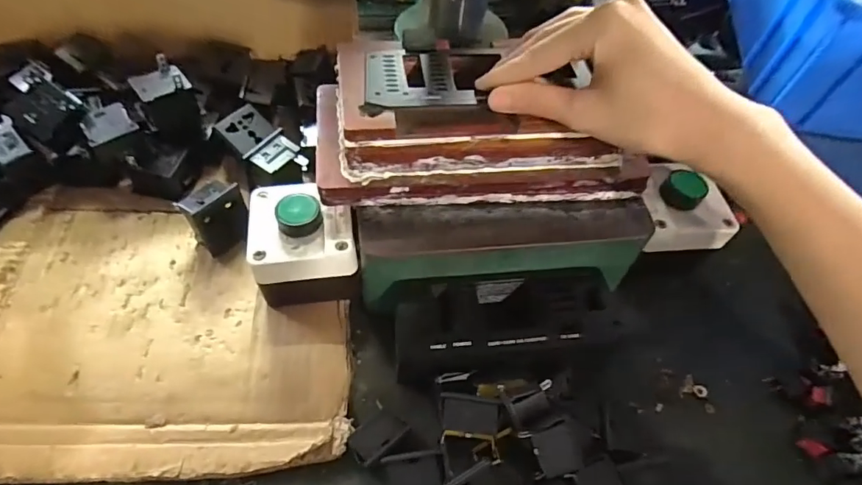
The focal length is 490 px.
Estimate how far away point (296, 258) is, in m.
0.307
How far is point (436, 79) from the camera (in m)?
0.303
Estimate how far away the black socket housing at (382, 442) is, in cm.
29.5
